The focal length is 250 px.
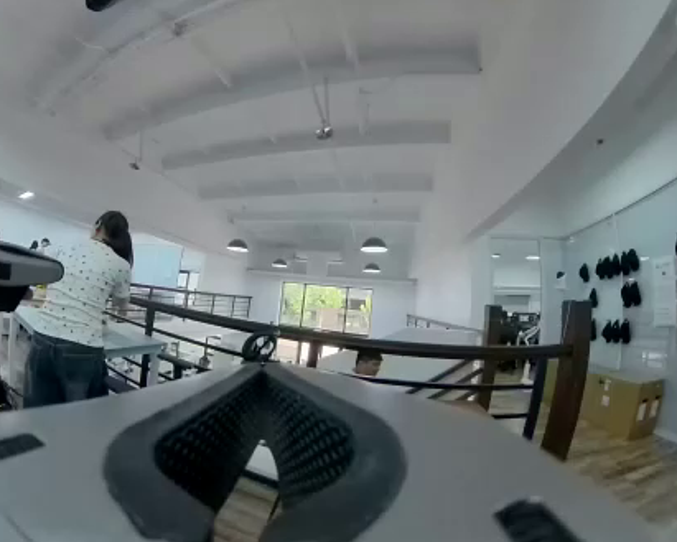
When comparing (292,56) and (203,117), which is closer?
(292,56)

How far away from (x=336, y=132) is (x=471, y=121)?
191.0cm

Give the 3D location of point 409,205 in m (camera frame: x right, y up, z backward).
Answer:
(1.686, 1.489, -5.805)

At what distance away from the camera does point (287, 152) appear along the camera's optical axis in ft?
12.161

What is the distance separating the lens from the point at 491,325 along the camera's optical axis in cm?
258.5

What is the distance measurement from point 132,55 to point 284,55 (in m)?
1.607

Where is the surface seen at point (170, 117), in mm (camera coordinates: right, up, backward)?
(-2228, 2119, -2490)

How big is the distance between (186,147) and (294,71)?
2.706m

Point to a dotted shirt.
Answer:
(88, 303)

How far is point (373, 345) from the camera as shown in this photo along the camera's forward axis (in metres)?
1.445

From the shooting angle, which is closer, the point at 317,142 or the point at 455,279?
the point at 317,142

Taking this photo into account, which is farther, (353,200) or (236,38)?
(353,200)

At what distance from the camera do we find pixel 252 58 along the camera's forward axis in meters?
1.946

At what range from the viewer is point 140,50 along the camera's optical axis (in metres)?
1.319

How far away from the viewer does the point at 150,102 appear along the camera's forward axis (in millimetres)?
2267

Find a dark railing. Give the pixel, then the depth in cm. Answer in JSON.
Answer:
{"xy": [399, 343], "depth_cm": 144.9}

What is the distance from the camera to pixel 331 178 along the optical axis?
4910mm

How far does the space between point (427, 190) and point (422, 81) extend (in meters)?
2.568

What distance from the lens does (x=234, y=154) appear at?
3742mm
